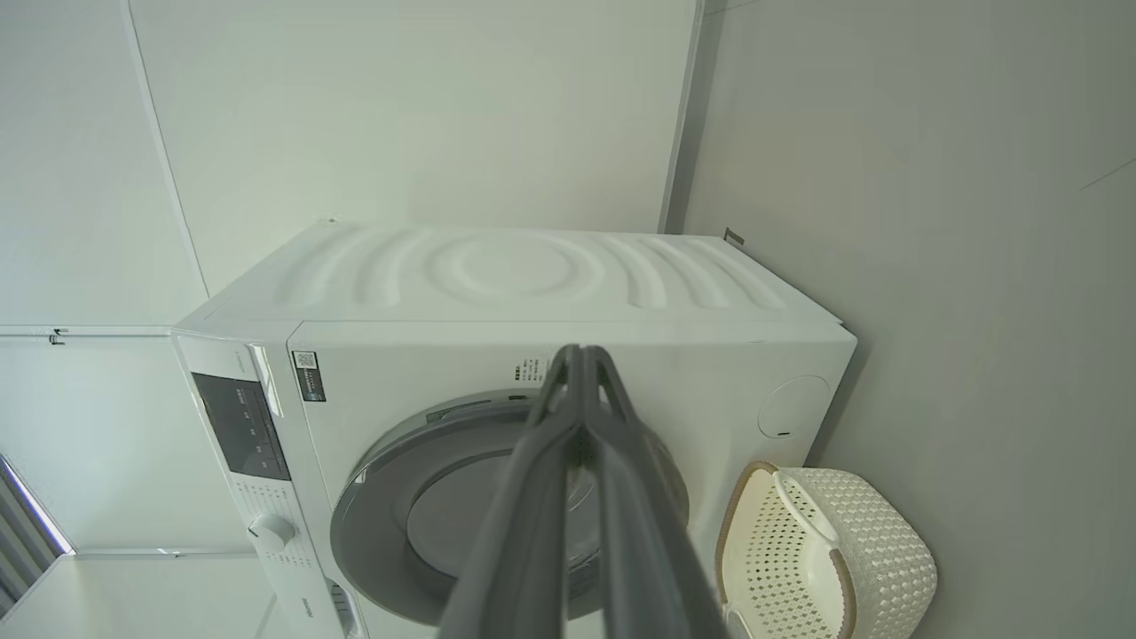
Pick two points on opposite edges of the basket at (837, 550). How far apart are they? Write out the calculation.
Physical span ≈ 27.5 cm
Edge pixels: (717, 550), (927, 550)
Span in pixels = 927 - 717 = 210 px
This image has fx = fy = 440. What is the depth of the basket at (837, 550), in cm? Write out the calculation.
Depth = focal length × physical span / span in pixels = 440 × 27.5 / 210 = 57.6 cm
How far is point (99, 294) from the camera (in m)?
0.900
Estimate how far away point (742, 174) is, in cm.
87.0
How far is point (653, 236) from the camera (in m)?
0.777
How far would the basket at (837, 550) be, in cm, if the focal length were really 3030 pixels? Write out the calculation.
Depth = focal length × physical span / span in pixels = 3030 × 27.5 / 210 = 396.8 cm
